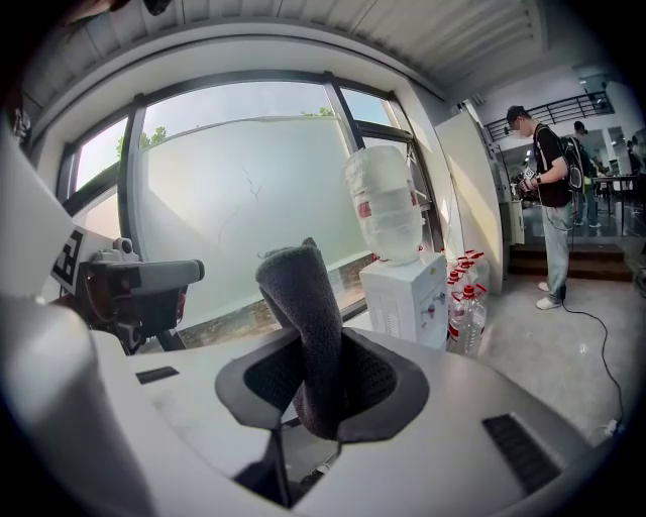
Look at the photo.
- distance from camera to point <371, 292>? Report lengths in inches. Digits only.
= 25.7
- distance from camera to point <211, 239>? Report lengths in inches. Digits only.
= 31.3
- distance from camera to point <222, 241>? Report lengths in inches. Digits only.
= 32.4
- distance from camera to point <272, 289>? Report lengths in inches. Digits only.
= 3.5
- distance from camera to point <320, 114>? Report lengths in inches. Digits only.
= 40.1
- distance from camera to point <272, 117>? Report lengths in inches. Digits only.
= 34.5
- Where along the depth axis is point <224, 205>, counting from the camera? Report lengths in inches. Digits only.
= 32.1
